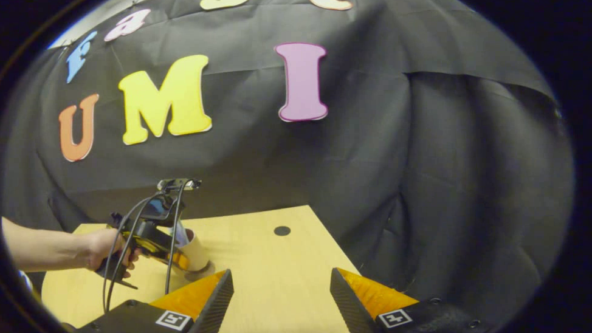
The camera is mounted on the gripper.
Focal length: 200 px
Operator: What depth does the camera see the cup at (194, 254) at?
[A] 37 cm [B] 20 cm
Robot: A
Operator: What's the depth of the spot at (231, 166) in this frame?
[A] 115 cm [B] 66 cm
Robot: B
Operator: Which is at a greater distance from the camera, the spot at (222, 275) or the spot at (310, 310)?
[A] the spot at (310, 310) [B] the spot at (222, 275)
Robot: A
